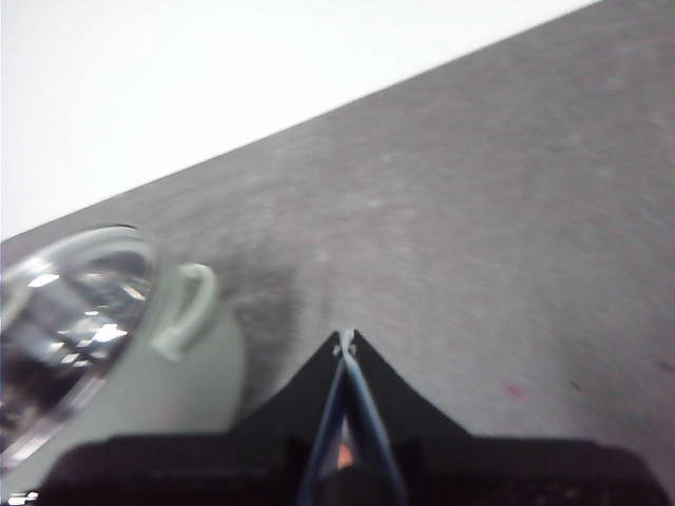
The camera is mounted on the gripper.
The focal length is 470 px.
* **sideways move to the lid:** Left 24.5 centimeters.
